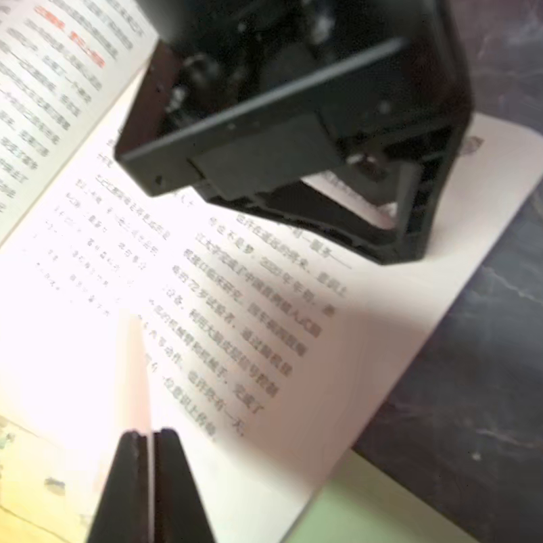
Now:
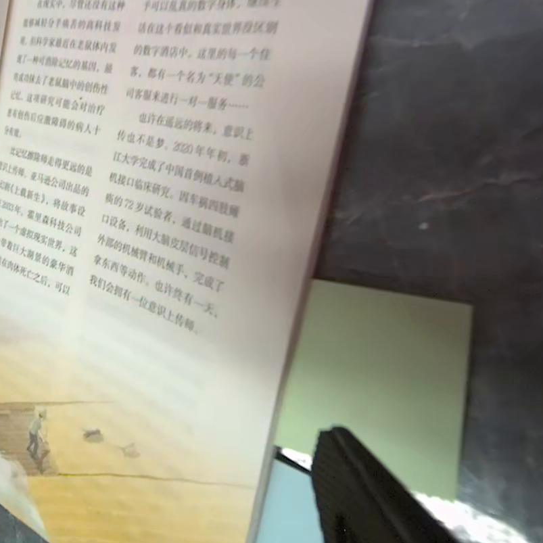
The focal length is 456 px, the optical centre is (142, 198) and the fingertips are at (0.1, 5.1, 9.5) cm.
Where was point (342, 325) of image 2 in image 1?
[364, 508]
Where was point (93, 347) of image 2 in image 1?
[96, 398]
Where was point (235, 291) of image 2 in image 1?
[271, 424]
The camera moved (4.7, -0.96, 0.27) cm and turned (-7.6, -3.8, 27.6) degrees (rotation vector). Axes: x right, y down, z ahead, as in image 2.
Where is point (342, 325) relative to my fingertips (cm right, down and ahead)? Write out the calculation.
In image 1: (364, 508)
Lens distortion: small
Corrected for the turn = (364, 508) rotated by (7.6, 3.8, -27.6) degrees = (491, 302)
Disparity in x = 491 − 342 = 149 px
Pixels from centre = 491 − 142 = 349 px
Depth = (focal length × move right − pixels from centre × move ahead) ÷ disparity = (456 × 4.7 − 349 × 0.27) ÷ 149 = (2143.2 − 94.23) ÷ 149 = 2048.97 ÷ 149 = 13.8 cm
Right of the camera ≈ 6.1 cm
Down from the camera ≈ 3.6 cm
From the fingertips = (right, down, depth) − fingertips = (6.1, 3.6, 13.8) − (0.1, 5.1, 9.5) = (6.0, -1.5, 4.3) cm
Between the fingers? no
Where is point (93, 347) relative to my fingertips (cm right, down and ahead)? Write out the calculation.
In image 1: (96, 398)
Lens distortion: small
Corrected for the turn = (96, 398) rotated by (7.6, 3.8, -27.6) degrees = (206, 324)
Disparity in x = 206 − 93 = 113 px
Pixels from centre = 206 − 142 = 64 px
Depth = (focal length × move right − pixels from centre × move ahead) ÷ disparity = (456 × 4.7 − 64 × 0.27) ÷ 113 = (2143.2 − 17.28) ÷ 113 = 2125.92 ÷ 113 = 18.8 cm
Right of the camera ≈ -2.0 cm
Down from the camera ≈ 5.7 cm
From the fingertips = (right, down, depth) − fingertips = (-2.0, 5.7, 18.8) − (0.1, 5.1, 9.5) = (-2.1, 0.6, 9.3) cm
Between the fingers? no
